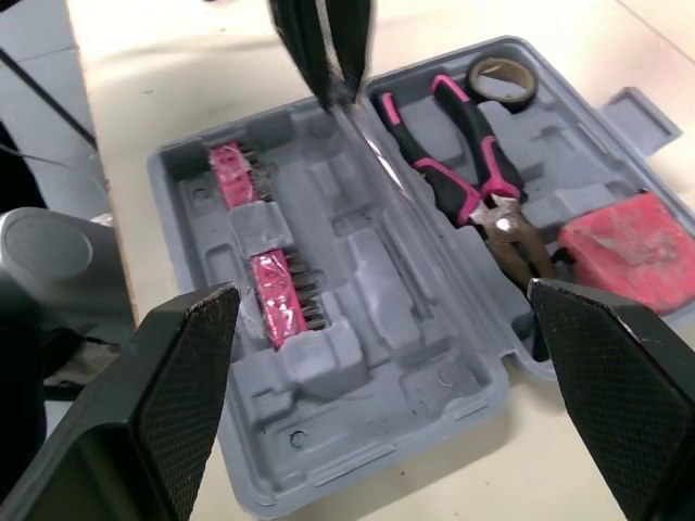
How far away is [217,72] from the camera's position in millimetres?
349

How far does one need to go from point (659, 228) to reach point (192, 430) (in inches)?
8.66

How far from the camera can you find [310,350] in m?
0.18

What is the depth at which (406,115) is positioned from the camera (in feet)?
0.85

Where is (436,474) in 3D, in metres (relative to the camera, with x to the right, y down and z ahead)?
(0.036, 0.087, 0.174)

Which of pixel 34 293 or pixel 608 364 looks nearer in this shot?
pixel 608 364

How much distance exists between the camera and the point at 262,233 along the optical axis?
20.9 centimetres

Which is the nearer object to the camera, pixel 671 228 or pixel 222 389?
pixel 222 389

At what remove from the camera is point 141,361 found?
63 mm

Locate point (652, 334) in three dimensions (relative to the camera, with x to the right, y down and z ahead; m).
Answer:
(0.049, 0.011, 0.067)

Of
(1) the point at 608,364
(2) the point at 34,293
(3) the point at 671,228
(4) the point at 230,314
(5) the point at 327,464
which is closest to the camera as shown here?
(1) the point at 608,364

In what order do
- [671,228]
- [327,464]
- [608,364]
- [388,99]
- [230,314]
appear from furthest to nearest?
[388,99] → [671,228] → [327,464] → [230,314] → [608,364]

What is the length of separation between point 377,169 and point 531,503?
165 millimetres

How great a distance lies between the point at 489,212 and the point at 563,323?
133 millimetres

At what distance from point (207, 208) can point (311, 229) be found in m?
0.06

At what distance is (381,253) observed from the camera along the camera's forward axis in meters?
0.20

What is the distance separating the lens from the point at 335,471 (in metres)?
0.16

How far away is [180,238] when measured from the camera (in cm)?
20.7

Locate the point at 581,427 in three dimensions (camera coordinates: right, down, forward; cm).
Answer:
(4.5, 3.2, 8.1)

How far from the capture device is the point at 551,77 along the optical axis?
25.5 cm

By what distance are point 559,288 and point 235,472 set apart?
0.432ft

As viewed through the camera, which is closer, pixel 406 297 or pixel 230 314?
pixel 230 314

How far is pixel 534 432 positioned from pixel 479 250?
83 mm
